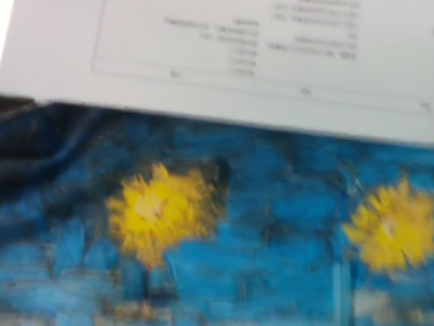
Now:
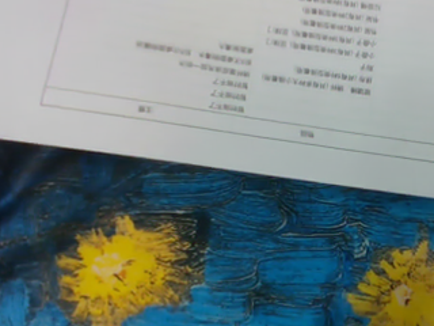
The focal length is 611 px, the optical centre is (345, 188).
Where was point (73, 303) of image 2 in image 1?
[122, 237]
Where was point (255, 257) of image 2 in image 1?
[267, 196]
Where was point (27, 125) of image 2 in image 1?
[82, 90]
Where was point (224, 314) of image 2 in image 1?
[244, 244]
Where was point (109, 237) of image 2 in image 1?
[147, 181]
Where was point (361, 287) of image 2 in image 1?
[354, 219]
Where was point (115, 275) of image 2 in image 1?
[155, 213]
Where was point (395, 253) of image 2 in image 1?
[381, 190]
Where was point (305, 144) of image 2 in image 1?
[305, 100]
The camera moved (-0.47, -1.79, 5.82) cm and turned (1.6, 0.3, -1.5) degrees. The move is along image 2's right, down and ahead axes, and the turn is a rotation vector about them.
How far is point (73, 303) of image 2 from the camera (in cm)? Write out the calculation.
Match in image 1: (122, 237)
Lens distortion: small
With the camera's turn undone = (122, 237) rotated by (-1.6, -0.3, 1.5) degrees = (116, 248)
Shift in y = 248 − 303 = -55 px
Pixels from centre = 248 − 188 = 60 px
Depth = (focal length × move down − pixels from centre × move ahead) / shift = (611 × (-1.79) − 60 × 5.82) / (-55) = (-1093.69 − 349.2) / (-55) = -1442.89 / (-55) = 26.2 cm
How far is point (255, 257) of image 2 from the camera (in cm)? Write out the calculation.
Match in image 1: (267, 196)
Lens distortion: small
With the camera's turn undone = (267, 196) rotated by (-1.6, -0.3, 1.5) degrees = (263, 211)
Shift in y = 211 − 257 = -46 px
Pixels from centre = 211 − 188 = 23 px
Depth = (focal length × move down − pixels from centre × move ahead) / shift = (611 × (-1.79) − 23 × 5.82) / (-46) = (-1093.69 − 133.86) / (-46) = -1227.55 / (-46) = 26.7 cm
